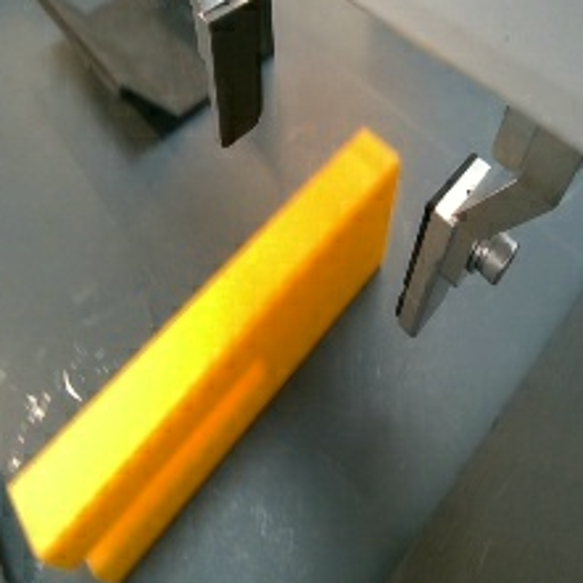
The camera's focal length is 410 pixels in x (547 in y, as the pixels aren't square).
Operator: the bar seen at (228, 357) further than 7 cm from cam
Reply YES or NO. Not visible? Then just say skip.
Robot: YES
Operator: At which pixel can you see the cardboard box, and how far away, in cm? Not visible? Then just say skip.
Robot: skip
Operator: Along the viewing direction, how far away is the spot at pixel (460, 201)?
Robot: 10.3 cm or so.
